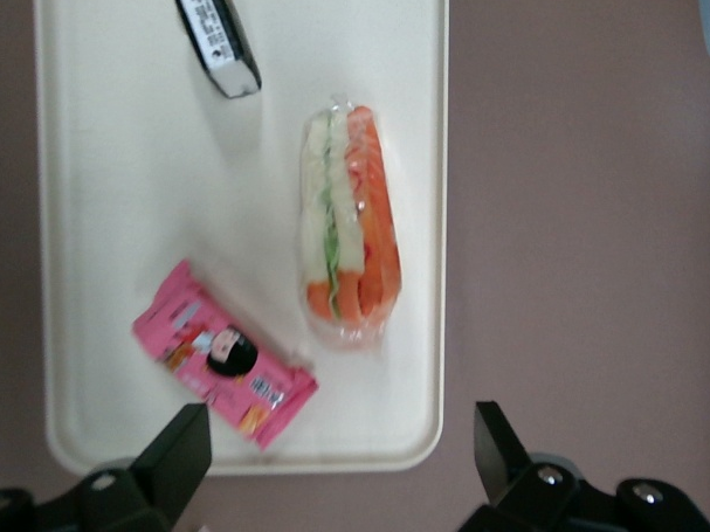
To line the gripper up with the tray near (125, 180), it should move 159mm left and 82mm up.
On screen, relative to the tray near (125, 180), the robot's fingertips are lower.
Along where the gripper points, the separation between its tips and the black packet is 115mm.
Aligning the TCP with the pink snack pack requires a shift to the left.
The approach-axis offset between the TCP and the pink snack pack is 119mm.
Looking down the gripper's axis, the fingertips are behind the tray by 158mm.
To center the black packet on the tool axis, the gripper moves 80mm left and 167mm up.
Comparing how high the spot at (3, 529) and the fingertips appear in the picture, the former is lower.
